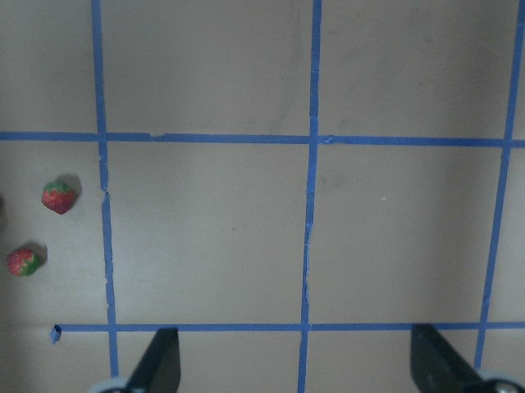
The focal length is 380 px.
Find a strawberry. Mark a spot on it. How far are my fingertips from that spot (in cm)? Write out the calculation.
Where the fingertips would meet: at (292, 334), depth ~ 16.0 cm
Strawberry: at (59, 198), depth ~ 41.6 cm
Forward = object depth - fingertip depth = 41.6 - 16.0 = 25.6 cm
Right of the fingertips ~ -23.5 cm
Down from the fingertips ~ -5.7 cm
Straight-line distance = sqrt(forward**2 + right**2 + down**2) = sqrt(25.6**2 + (-23.5)**2 + (-5.7)**2) = 35.2 cm
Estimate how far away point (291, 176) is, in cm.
45.1
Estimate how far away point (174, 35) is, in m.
0.417
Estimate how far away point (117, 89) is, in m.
0.425
